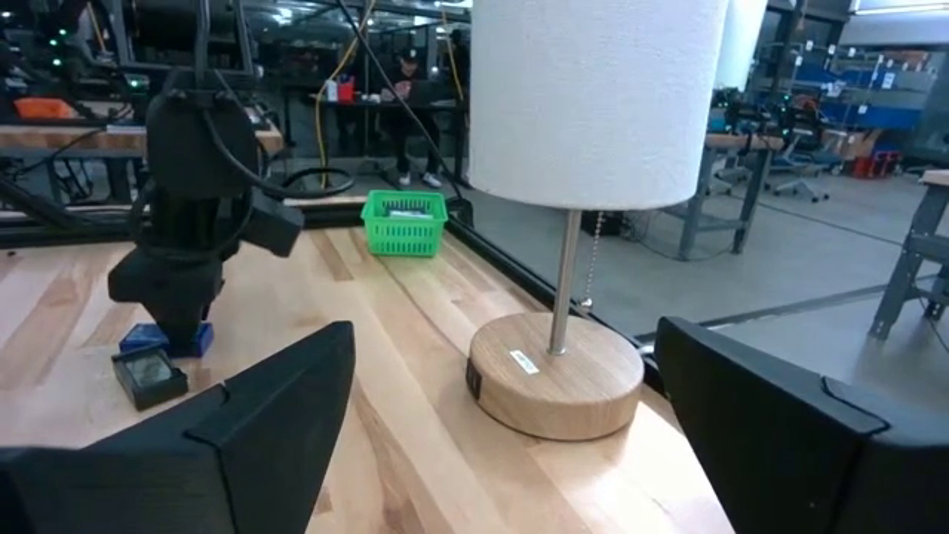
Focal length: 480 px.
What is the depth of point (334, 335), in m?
0.096
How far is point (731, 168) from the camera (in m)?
4.346
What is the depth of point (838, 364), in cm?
215.6
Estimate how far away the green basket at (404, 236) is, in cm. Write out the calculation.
Actual size ≈ 10.1 cm
Opposite edges: (364, 221), (441, 225)
Apparent size = √((441 - 364)² + (225 - 221)²) = 77 px
Depth = focal length · actual size / apparent size = 480 · 10.1 / 77 = 63.0 cm
